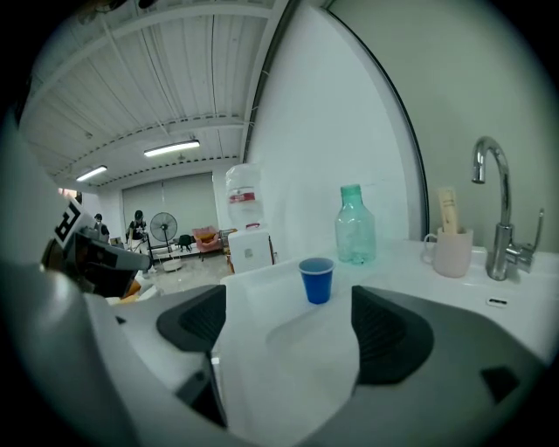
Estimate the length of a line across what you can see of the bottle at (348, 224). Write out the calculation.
Real size ~ 11.9 cm
Opposite edges: (334, 225), (374, 223)
Size in the image = sqrt((374 - 334)**2 + (225 - 223)**2) = 40 px
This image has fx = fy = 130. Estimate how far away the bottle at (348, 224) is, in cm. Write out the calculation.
Distance = focal length * real size / size in the image = 130 * 11.9 / 40 = 38.7 cm
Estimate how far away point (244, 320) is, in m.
0.197
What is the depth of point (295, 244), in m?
1.150
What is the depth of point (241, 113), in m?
2.076
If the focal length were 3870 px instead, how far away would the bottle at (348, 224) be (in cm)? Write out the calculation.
Distance = focal length * real size / size in the image = 3870 * 11.9 / 40 = 1151.3 cm
